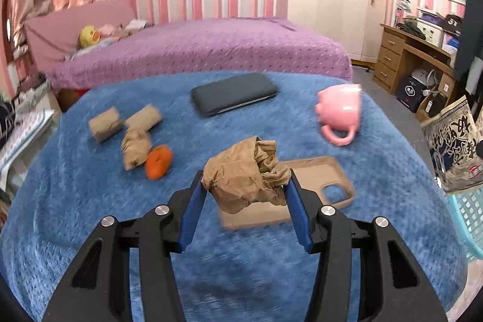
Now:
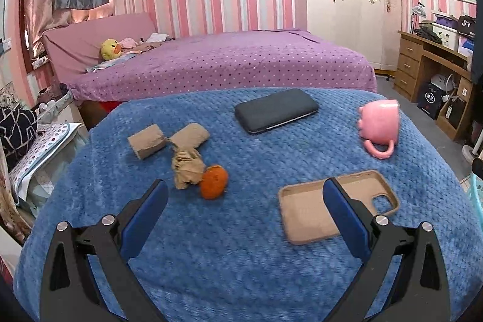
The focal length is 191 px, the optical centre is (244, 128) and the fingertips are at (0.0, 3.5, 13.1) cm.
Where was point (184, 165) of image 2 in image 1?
[130, 145]
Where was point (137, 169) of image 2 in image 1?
[96, 152]
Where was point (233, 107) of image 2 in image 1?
[191, 90]
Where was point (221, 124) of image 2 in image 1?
[178, 106]
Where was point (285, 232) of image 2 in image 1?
[219, 216]
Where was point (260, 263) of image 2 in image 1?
[193, 245]
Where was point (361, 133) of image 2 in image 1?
[319, 118]
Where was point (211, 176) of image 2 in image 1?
[155, 156]
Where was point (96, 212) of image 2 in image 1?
[58, 193]
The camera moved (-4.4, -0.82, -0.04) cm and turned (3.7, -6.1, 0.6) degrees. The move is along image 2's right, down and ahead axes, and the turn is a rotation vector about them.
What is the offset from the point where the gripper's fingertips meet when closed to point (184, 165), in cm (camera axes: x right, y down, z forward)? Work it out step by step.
Same point in image 1: (130, 145)
Lens distortion: too large to triangulate
Depth by eye ≈ 21.2 cm
Right of the camera ≈ -7.0 cm
Down from the camera ≈ 4.3 cm
From the fingertips = (right, down, depth) - fingertips = (-7.0, 4.3, 21.2) - (0.0, 3.5, 13.1) = (-7.0, 0.8, 8.1) cm
Would the fingertips close on that exact spot? no
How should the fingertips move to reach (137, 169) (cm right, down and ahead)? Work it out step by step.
Same point in image 1: (96, 152)
Lens distortion: too large to triangulate
Depth by eye ≈ 24.9 cm
Right of the camera ≈ -16.0 cm
Down from the camera ≈ 6.2 cm
From the fingertips = (right, down, depth) - fingertips = (-16.0, 6.2, 24.9) - (0.0, 3.5, 13.1) = (-16.0, 2.7, 11.8) cm
Would the fingertips close on that exact spot? no
